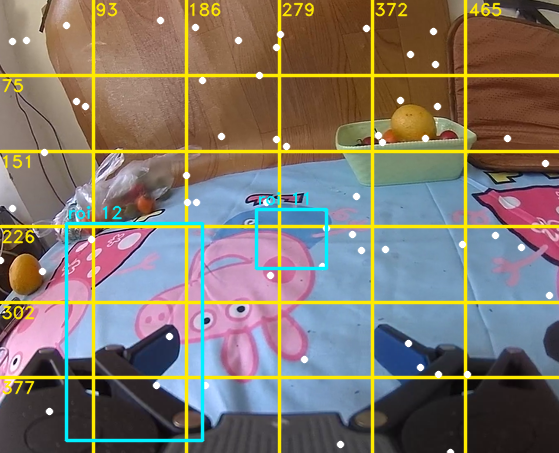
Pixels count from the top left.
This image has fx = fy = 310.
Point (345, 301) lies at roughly 204 millimetres from the camera.
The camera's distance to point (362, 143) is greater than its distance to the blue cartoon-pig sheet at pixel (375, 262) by 197 millimetres.
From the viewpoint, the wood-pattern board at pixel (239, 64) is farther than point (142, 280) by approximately 153 millimetres.
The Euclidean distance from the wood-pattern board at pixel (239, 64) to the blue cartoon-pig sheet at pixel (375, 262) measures 390 millimetres.
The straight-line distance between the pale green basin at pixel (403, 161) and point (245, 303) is 223 millimetres.
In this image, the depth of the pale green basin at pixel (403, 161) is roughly 311 millimetres.
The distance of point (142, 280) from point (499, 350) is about 317 millimetres.
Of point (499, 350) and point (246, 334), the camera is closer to point (499, 350).
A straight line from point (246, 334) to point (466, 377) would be 155 millimetres long.
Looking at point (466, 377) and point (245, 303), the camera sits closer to point (466, 377).
